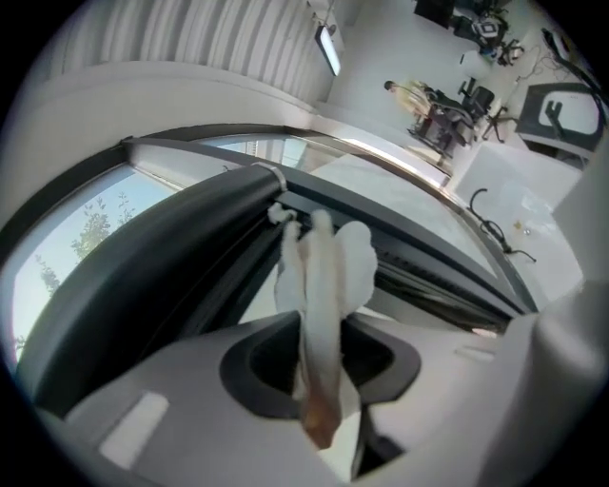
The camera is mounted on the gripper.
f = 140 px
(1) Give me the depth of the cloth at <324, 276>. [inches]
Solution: Close to 3.8 in.
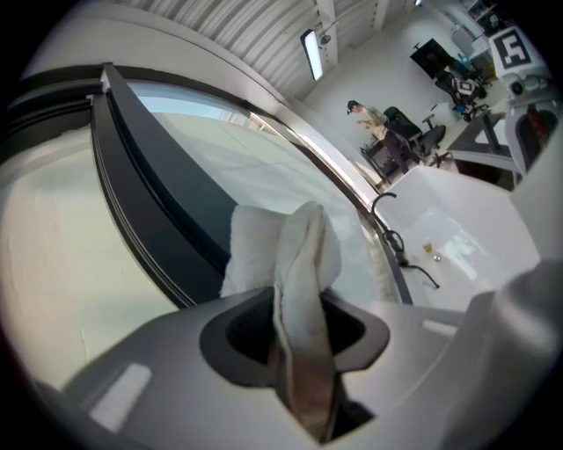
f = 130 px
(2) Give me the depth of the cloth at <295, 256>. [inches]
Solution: Close to 3.8 in.
